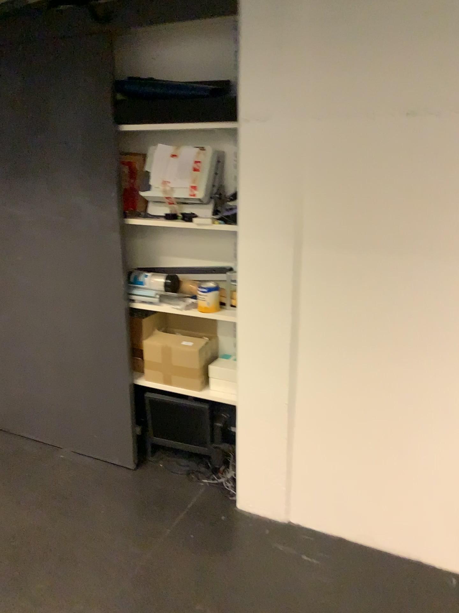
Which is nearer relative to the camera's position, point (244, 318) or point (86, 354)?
point (244, 318)

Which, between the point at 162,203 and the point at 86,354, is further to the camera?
the point at 86,354

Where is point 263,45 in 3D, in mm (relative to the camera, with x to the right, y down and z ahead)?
(118, -871, 1742)

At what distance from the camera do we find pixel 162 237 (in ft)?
8.35

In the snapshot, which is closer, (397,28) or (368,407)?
(397,28)

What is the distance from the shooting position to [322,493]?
2.11 metres

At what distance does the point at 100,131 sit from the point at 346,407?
5.03ft

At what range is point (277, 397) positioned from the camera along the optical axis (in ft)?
6.74

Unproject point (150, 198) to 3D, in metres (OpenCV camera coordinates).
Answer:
(-0.35, -0.46, 2.30)

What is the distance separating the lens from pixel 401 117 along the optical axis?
163cm

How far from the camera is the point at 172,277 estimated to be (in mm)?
2512

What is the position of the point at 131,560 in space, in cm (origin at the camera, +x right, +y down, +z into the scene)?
(-38, 103, 201)

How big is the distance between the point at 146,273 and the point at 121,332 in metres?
0.35

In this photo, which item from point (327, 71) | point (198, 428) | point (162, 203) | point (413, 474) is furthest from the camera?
point (198, 428)

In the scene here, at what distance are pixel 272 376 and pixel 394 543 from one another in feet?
2.69

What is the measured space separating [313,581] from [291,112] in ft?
5.63

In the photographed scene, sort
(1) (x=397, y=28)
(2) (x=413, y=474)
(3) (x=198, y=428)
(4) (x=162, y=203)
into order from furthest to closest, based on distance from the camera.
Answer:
(3) (x=198, y=428)
(4) (x=162, y=203)
(2) (x=413, y=474)
(1) (x=397, y=28)

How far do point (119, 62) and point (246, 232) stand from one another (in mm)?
1132

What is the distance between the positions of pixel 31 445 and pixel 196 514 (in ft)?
3.67

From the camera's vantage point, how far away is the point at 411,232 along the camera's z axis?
5.58ft

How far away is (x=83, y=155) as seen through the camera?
224cm

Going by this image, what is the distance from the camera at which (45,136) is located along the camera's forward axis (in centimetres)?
231

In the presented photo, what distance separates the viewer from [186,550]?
2.06 m
